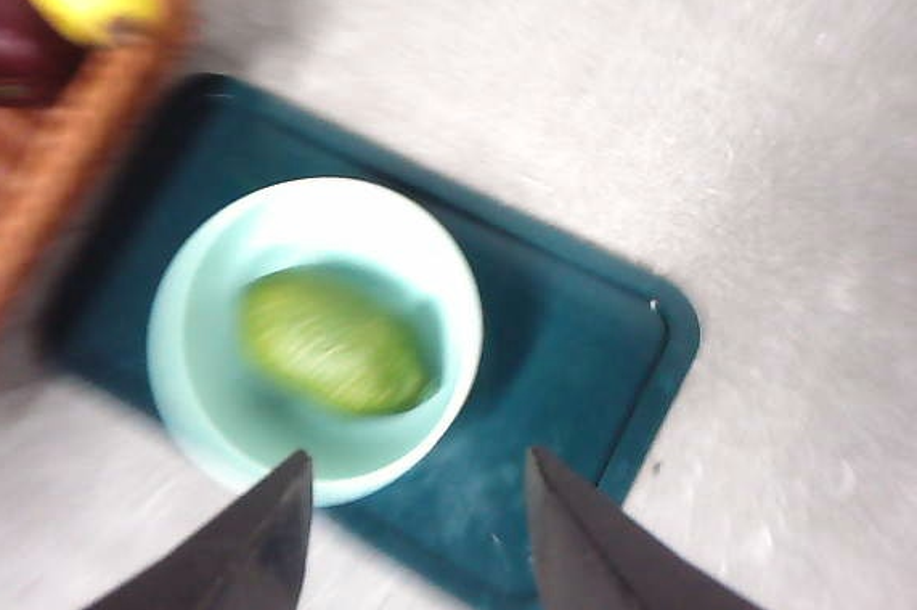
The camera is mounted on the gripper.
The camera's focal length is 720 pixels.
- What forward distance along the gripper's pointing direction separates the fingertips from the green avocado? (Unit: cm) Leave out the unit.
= 14.4
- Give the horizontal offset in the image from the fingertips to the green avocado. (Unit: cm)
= left: 3.1
